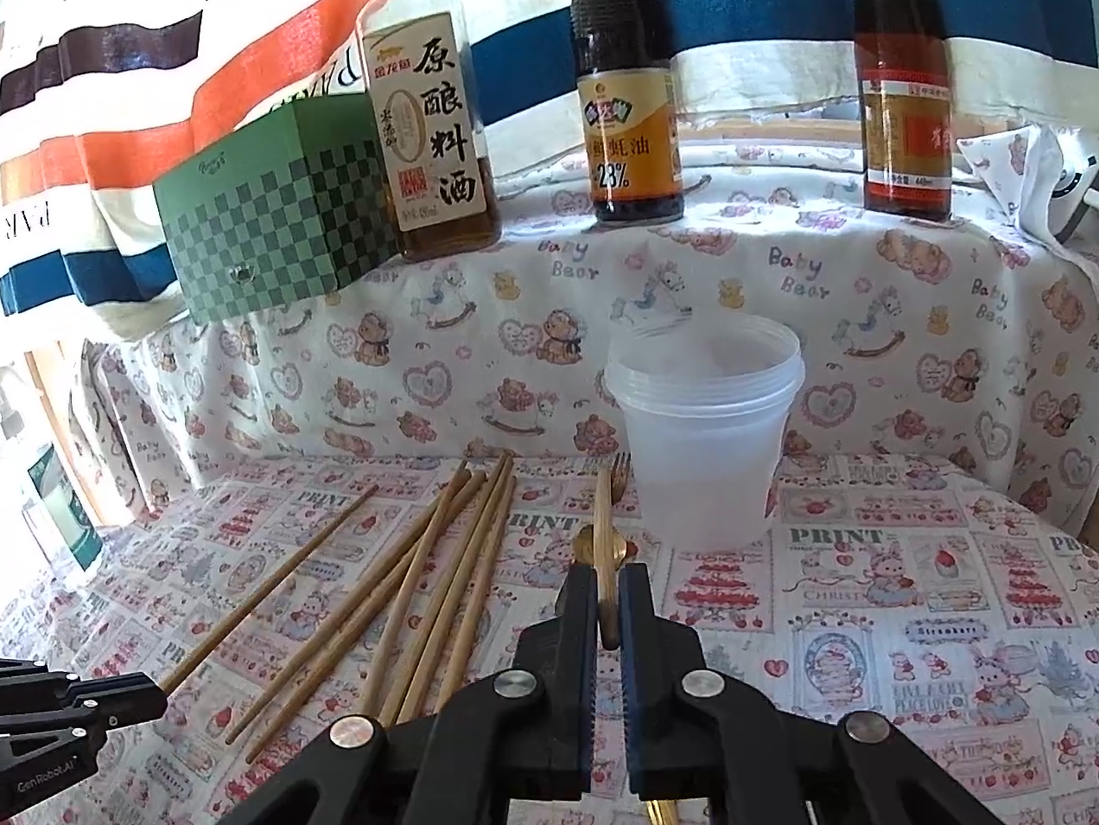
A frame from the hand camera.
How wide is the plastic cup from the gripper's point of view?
approx. 8 centimeters

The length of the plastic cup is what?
approx. 13 centimeters

